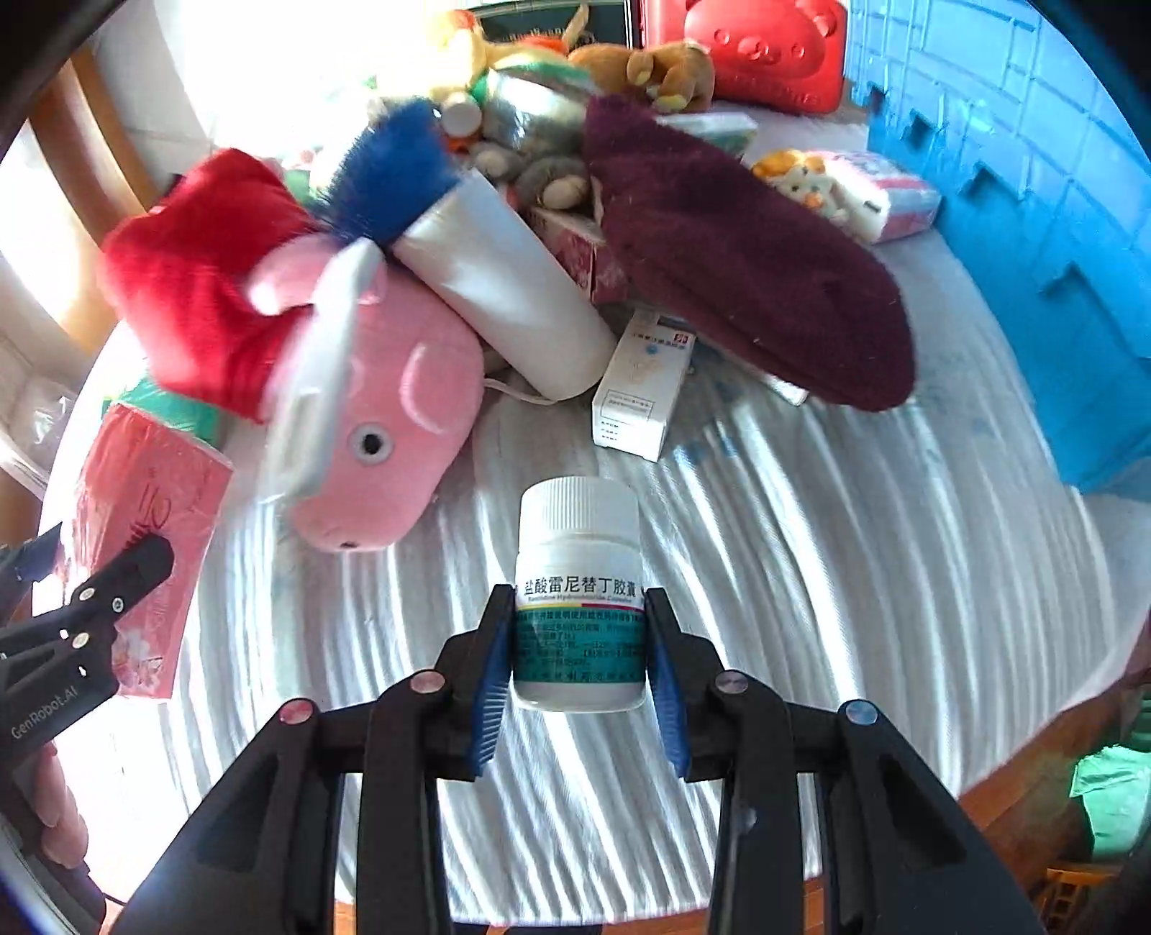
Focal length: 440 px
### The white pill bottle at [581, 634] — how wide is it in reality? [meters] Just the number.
0.031

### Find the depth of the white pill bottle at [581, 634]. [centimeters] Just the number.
9.7

